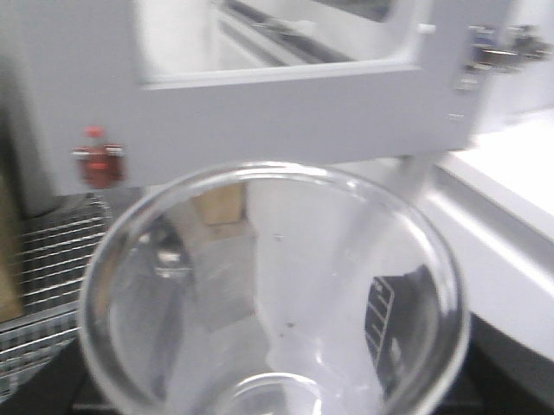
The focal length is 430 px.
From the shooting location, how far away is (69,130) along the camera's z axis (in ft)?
1.118

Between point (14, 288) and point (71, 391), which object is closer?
point (71, 391)

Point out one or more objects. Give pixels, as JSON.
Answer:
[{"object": "clear glass beaker", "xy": [269, 294]}]

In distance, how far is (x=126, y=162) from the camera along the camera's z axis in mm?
367

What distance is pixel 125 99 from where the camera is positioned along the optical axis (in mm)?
341

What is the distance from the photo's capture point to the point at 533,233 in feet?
1.393

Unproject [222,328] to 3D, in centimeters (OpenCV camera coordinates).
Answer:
(-1.4, 3.5, 11.0)

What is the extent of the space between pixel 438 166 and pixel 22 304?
0.943m

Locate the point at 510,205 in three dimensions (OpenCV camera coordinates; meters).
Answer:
(0.236, 0.012, 0.436)

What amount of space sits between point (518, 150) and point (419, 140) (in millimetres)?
114

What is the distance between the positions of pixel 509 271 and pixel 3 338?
0.938m

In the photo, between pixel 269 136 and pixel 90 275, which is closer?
pixel 90 275

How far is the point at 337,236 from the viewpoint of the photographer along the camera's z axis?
0.106m

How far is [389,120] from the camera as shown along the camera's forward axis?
41.5 centimetres

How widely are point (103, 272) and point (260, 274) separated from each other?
1.76 inches

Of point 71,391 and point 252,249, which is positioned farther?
point 252,249

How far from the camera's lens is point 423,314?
3.42 inches

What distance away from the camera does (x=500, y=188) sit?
1.446 ft
